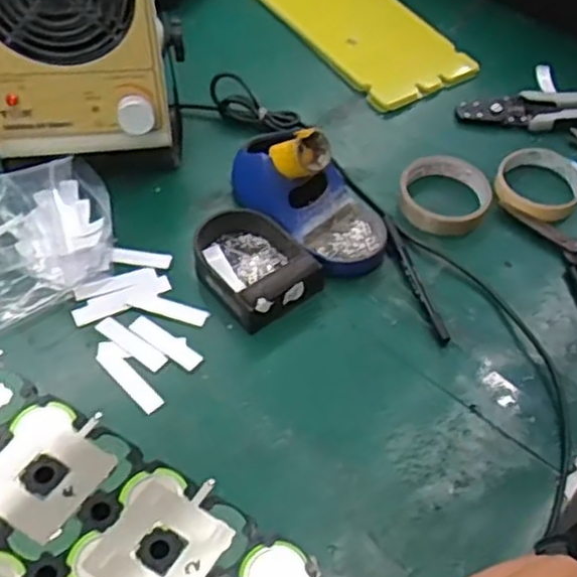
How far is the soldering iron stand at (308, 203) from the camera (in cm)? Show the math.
Endpoints: (259, 135), (356, 277)
True size ≈ 14.8 cm
Size in the image = √((356 − 259)² + (277 − 135)²) = 172 px
Focal length ≈ 720 px
Distance = focal length × true size ÷ size in the image = 720 × 14.8 ÷ 172 = 62.0 cm
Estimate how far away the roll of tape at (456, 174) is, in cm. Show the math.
Endpoints: (399, 197), (493, 197)
True size ≈ 8.9 cm
Size in the image = 493 − 399 = 94 px
Distance = focal length × true size ÷ size in the image = 720 × 8.9 ÷ 94 = 68.2 cm
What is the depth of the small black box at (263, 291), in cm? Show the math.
Endpoints: (209, 218), (292, 307)
True size ≈ 10.1 cm
Size in the image = √((292 − 209)² + (307 − 218)²) = 122 px
Distance = focal length × true size ÷ size in the image = 720 × 10.1 ÷ 122 = 59.6 cm
